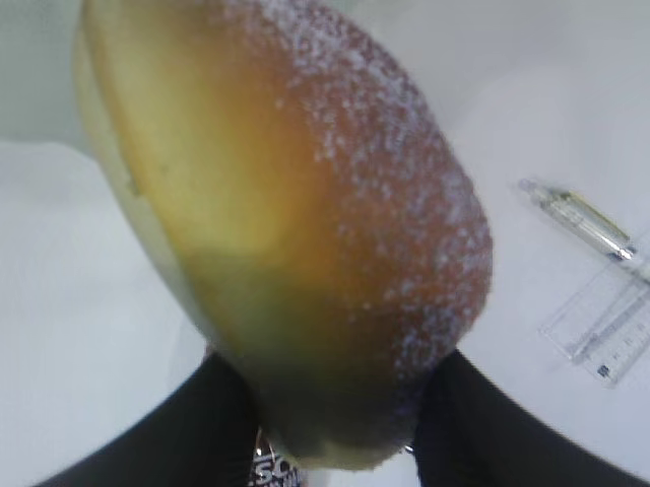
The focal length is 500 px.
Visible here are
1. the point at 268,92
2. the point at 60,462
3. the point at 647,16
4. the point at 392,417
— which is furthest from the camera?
the point at 60,462

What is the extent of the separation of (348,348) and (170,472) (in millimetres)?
32

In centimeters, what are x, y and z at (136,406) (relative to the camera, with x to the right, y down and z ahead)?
(-10.6, 10.1, 28.2)

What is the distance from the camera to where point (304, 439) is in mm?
99

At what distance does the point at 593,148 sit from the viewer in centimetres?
26.1

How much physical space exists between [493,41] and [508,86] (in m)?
0.024

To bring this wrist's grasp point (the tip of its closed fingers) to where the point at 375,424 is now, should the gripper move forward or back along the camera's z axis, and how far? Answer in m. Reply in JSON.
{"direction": "back", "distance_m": 0.025}

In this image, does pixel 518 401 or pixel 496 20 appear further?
pixel 518 401

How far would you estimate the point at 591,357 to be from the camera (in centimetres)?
27.5

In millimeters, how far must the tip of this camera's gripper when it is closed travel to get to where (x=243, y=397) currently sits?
32

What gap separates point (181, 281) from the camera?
0.079 meters

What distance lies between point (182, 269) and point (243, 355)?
1.9cm

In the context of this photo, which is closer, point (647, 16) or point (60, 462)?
point (647, 16)

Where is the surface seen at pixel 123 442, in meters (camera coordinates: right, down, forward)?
(-0.029, 0.031, 0.072)

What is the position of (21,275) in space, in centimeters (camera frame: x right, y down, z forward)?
(-16.5, 2.7, 27.4)

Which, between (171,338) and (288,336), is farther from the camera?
(171,338)

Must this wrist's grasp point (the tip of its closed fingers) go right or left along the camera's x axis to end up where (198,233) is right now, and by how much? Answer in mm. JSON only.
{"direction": "left", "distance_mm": 21}

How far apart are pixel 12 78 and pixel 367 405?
0.865 feet

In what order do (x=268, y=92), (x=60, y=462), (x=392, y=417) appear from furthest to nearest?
(x=60, y=462), (x=392, y=417), (x=268, y=92)

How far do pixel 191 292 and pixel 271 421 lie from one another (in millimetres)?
35

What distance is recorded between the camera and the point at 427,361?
93mm

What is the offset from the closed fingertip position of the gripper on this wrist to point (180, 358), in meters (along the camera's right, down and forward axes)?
(-0.083, 0.042, 0.157)

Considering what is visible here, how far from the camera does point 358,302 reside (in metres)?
0.078

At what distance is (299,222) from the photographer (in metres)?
0.072

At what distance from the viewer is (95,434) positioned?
28.4 cm

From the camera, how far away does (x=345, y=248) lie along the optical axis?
74mm

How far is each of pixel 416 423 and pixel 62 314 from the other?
237 mm
